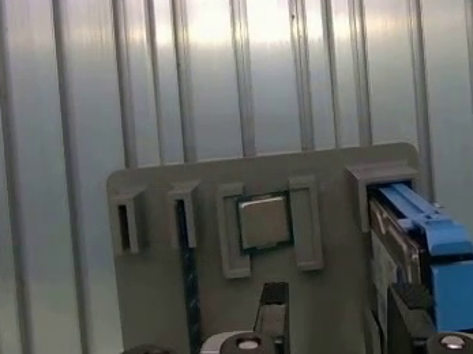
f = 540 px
the small square silver processor chip camera range	35.1 centimetres
the small square silver processor chip width, estimated	3.1 centimetres
